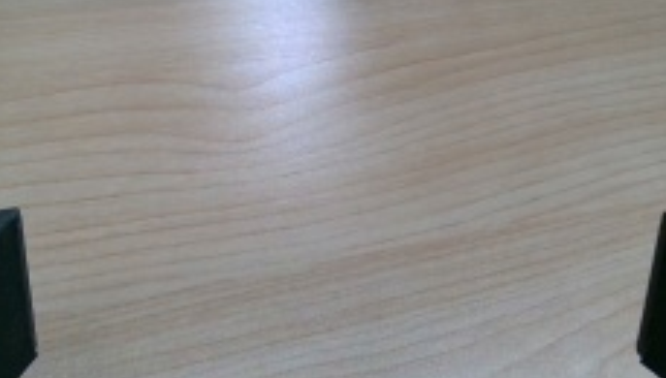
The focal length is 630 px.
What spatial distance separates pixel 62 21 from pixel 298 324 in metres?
0.152

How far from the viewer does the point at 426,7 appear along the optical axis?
0.242 m

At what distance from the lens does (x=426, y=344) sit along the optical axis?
14.1cm

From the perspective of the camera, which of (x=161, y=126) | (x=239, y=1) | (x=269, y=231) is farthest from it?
(x=239, y=1)

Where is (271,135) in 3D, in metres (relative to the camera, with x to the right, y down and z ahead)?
(-0.018, -0.016, 0.186)

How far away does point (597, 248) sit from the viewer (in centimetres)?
16.4

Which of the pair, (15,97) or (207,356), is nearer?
(207,356)

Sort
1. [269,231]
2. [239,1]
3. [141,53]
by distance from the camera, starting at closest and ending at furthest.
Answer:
[269,231] → [141,53] → [239,1]

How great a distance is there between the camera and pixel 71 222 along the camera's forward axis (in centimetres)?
15.8

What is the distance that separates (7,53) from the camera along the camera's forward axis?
207 mm

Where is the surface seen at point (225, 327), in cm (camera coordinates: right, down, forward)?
(-2.4, 3.1, 14.0)

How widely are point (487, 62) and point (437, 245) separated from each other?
8.5 cm

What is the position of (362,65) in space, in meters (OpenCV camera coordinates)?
(0.009, -0.041, 0.214)

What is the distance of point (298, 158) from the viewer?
0.591 feet

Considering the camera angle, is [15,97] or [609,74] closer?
[15,97]

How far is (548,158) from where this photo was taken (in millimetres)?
187

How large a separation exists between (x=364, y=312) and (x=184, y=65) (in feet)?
0.359

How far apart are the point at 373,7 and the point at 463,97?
0.195 ft

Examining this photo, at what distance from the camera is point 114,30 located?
22.1 centimetres

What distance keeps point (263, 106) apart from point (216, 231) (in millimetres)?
52

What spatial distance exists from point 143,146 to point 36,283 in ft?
0.171

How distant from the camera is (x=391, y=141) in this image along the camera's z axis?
0.616ft

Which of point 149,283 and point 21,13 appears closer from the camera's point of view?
point 149,283
